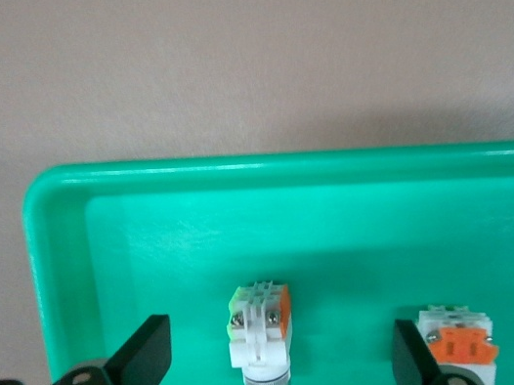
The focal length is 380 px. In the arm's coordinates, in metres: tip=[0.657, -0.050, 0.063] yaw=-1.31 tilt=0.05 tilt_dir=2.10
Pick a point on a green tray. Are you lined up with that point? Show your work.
Green tray: pixel (496, 228)
Where the gripper would land: (292, 295)
Gap right in the picture ≈ 0.118 m
Gap up in the picture ≈ 0.037 m
Picture right, in the arm's axes = (cos(yaw), sin(yaw)) = (cos(-1.31), sin(-1.31)) = (0.258, -0.966)
Picture up, in the arm's axes = (-sin(yaw), cos(yaw)) = (0.966, 0.258)
Move = gap right × picture right + gap up × picture up = 0.118 × (0.258, -0.966) + 0.037 × (0.966, 0.258) = (0.066, -0.104) m
New position = tip + move = (0.657, -0.050) + (0.066, -0.104) = (0.723, -0.154) m
Length of the move = √(0.066² + (-0.104)²) = 0.123 m
Lined up (within 0.02 m)? 0.123 ≥ 0.02, so no
